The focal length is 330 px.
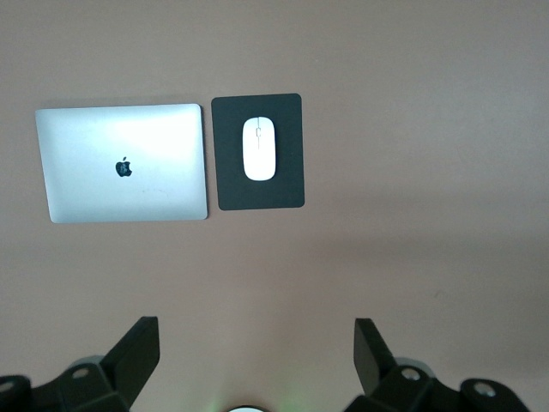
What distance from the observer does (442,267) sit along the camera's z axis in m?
0.66

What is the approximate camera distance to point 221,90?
59.8 cm

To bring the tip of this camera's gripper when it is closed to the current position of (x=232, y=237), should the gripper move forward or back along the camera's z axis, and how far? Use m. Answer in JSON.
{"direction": "forward", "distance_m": 0.479}

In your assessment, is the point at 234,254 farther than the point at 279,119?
Yes

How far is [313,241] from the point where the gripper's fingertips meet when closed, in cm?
48.8

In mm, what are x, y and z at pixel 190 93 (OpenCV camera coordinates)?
(-156, -210, 598)

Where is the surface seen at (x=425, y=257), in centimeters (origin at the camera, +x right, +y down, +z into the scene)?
(29.2, 9.3, 65.1)

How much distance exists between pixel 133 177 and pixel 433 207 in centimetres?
57.2

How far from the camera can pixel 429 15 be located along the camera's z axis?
577mm

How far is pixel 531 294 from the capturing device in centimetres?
66.5

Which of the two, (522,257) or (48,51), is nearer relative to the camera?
(48,51)

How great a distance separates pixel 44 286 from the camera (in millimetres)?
660

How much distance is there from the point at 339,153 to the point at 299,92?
132 mm

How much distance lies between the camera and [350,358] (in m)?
0.69

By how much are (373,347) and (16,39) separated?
76.0cm

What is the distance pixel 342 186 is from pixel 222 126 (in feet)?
0.82

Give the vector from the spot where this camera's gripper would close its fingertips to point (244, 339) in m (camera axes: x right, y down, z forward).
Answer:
(-0.056, 0.204, 0.516)

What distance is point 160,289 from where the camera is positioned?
2.169 ft

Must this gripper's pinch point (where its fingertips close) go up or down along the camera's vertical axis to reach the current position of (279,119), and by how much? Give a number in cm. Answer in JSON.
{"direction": "up", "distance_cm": 22.6}

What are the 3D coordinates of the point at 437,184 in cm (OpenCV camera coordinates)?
(30.3, -4.7, 62.7)

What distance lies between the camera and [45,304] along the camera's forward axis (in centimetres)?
66.6

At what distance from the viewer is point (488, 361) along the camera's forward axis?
68.9cm

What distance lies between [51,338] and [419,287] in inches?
29.82

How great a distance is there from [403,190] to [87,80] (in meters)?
0.61

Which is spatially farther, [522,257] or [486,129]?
[522,257]
